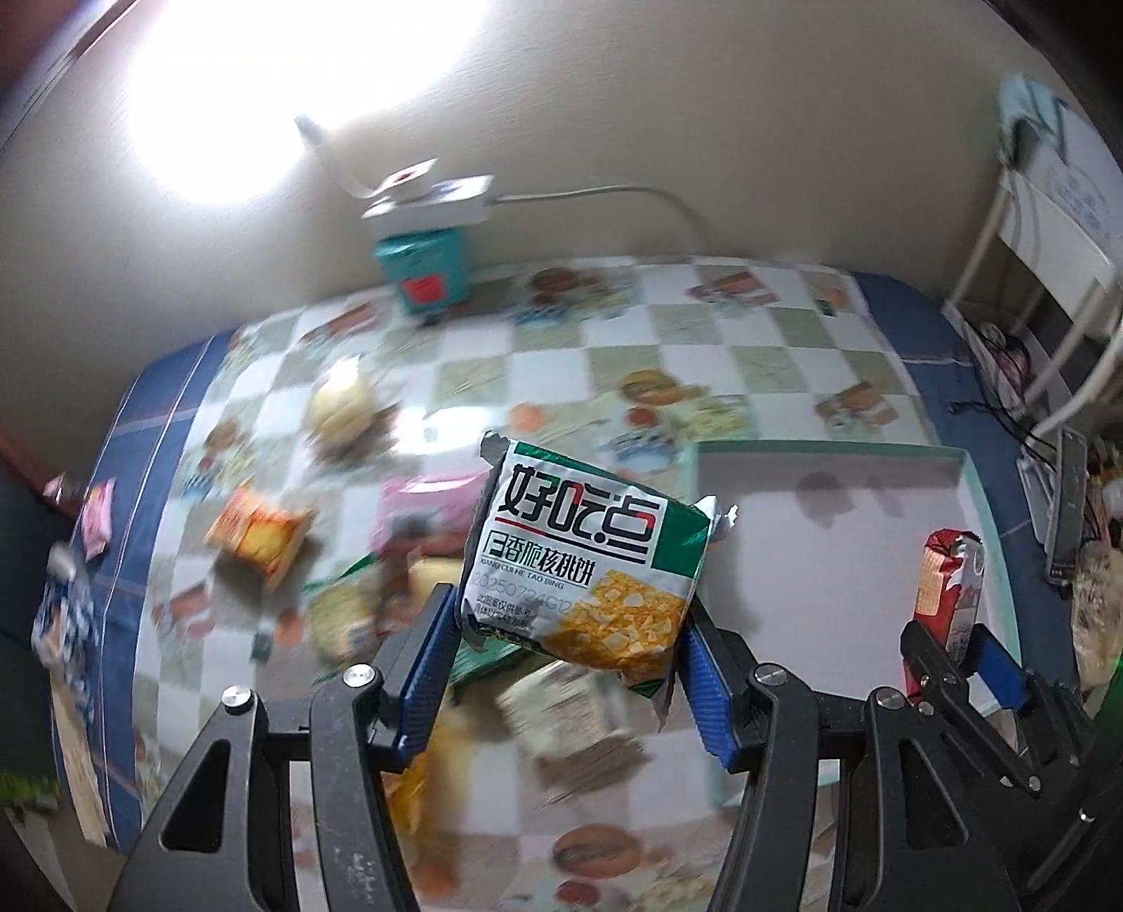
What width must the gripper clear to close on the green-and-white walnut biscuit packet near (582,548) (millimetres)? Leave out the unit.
57

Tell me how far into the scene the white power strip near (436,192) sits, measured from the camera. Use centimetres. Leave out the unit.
31.7

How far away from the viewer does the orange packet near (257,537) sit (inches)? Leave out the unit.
10.2

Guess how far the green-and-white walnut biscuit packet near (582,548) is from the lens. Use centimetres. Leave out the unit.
10.5

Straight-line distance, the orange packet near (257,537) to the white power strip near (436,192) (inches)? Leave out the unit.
12.9

